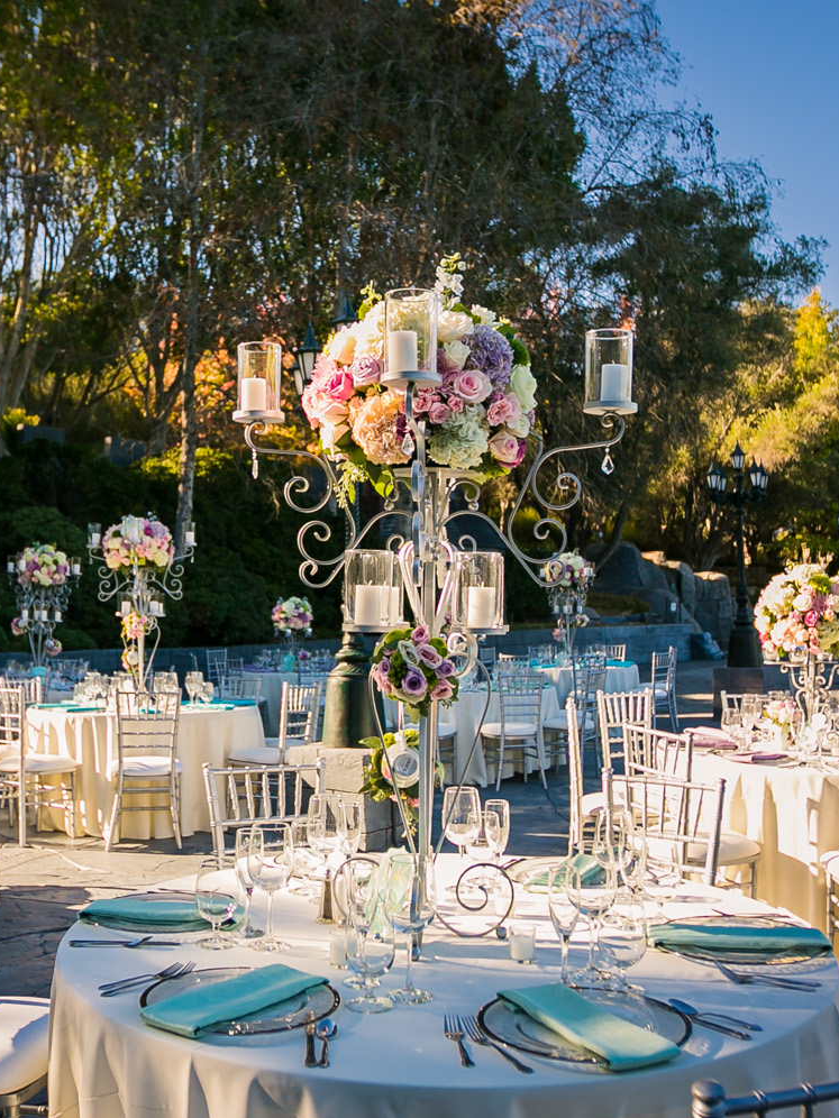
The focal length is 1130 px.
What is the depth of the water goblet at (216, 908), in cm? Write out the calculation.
Edge pixels: (222, 880), (218, 950)
Actual size: about 17.4 cm
Size in the image = sqrt((222 - 218)^2 + (950 - 880)^2) = 70 px
Depth = focal length * actual size / size in the image = 1130 * 17.4 / 70 = 280.9 cm
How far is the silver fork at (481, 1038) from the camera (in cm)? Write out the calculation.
Edge pixels: (445, 1016), (534, 1071)
Actual size: about 20.7 cm
Size in the image = sqrt((534 - 445)^2 + (1071 - 1016)^2) = 105 px
Depth = focal length * actual size / size in the image = 1130 * 20.7 / 105 = 222.8 cm
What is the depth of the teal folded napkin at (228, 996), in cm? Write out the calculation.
Edge pixels: (145, 1023), (329, 987)
Actual size: about 38.1 cm
Size in the image = sqrt((329 - 145)^2 + (1023 - 987)^2) = 187 px
Depth = focal length * actual size / size in the image = 1130 * 38.1 / 187 = 230.2 cm
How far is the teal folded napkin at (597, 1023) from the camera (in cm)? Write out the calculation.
Edge pixels: (516, 988), (659, 1062)
Actual size: about 31.0 cm
Size in the image = sqrt((659 - 516)^2 + (1062 - 988)^2) = 161 px
Depth = focal length * actual size / size in the image = 1130 * 31.0 / 161 = 217.6 cm
